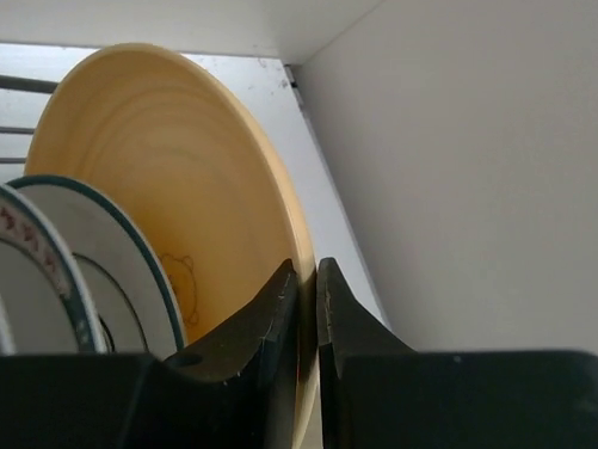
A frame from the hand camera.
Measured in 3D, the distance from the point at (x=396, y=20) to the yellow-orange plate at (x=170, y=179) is 38 centimetres.
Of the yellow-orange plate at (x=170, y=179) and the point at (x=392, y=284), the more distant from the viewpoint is the point at (x=392, y=284).
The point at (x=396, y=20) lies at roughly 48 centimetres from the camera.
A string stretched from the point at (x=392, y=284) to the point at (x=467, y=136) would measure 20 centimetres.
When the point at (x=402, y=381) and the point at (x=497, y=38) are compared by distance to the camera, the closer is the point at (x=402, y=381).
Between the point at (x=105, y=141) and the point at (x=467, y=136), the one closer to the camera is the point at (x=105, y=141).
